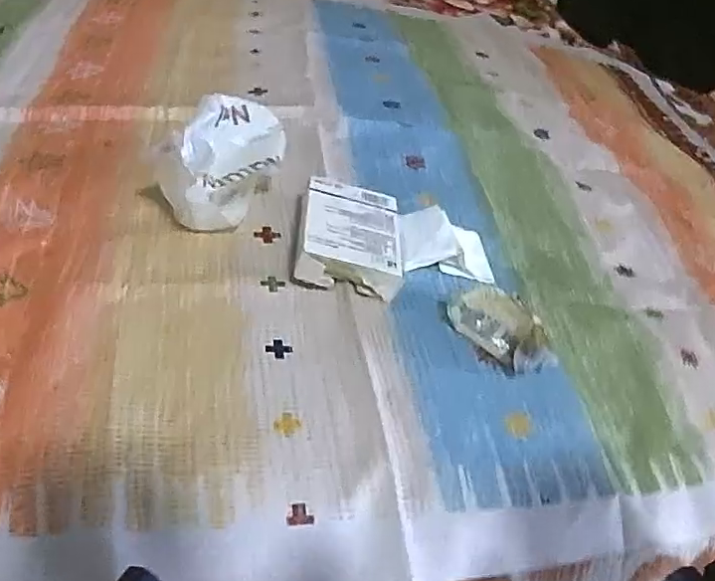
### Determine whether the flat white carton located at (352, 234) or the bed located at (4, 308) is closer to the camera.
The bed

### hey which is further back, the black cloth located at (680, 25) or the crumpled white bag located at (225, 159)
The black cloth

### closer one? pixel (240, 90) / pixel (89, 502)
Pixel (89, 502)

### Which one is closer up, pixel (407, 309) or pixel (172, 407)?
Pixel (172, 407)

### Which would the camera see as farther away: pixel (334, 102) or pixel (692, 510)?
Pixel (334, 102)

